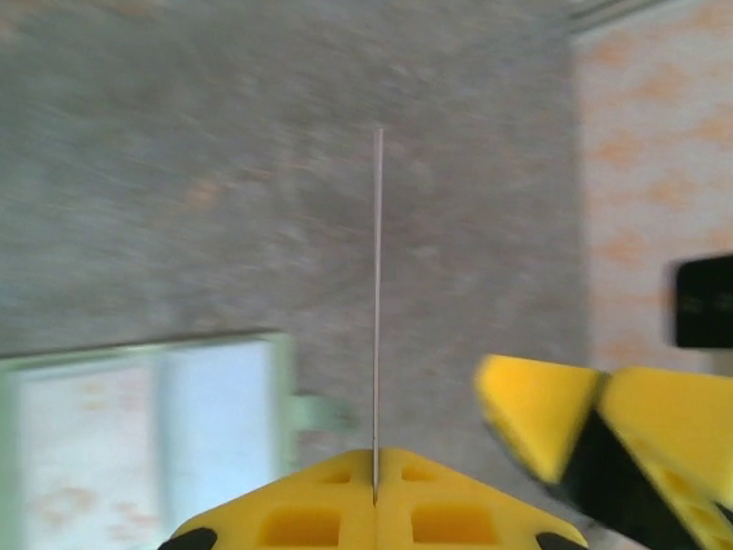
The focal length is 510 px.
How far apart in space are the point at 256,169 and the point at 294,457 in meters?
0.18

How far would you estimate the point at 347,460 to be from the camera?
0.08 meters

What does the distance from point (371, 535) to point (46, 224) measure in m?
0.23

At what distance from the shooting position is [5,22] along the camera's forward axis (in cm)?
22.4

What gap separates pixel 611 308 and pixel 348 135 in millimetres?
507

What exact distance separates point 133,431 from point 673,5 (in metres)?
0.80

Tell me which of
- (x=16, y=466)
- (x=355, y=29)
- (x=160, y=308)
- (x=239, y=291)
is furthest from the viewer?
(x=355, y=29)

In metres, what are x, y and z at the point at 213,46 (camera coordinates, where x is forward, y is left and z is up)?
(0.297, 0.088, 0.132)

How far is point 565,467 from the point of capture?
0.22 metres

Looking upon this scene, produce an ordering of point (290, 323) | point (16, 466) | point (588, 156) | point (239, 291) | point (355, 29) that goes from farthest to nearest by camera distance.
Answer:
point (588, 156) > point (355, 29) > point (290, 323) > point (239, 291) > point (16, 466)

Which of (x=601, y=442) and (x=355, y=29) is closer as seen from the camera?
(x=601, y=442)

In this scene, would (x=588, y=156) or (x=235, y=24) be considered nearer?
(x=235, y=24)

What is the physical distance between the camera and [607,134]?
0.73 metres

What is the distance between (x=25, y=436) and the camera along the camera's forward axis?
0.716ft

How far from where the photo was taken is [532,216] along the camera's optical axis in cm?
58.0

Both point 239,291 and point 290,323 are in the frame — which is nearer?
point 239,291

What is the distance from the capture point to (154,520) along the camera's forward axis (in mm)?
249

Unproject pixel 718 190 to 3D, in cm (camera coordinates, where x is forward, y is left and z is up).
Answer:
(63.0, -43.7, 10.5)

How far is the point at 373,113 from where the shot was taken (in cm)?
39.5

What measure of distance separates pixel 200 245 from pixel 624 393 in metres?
0.22

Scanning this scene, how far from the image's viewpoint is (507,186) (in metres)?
0.54

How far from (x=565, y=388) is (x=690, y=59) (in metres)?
0.63

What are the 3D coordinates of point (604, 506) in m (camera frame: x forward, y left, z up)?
(0.216, -0.103, -0.100)
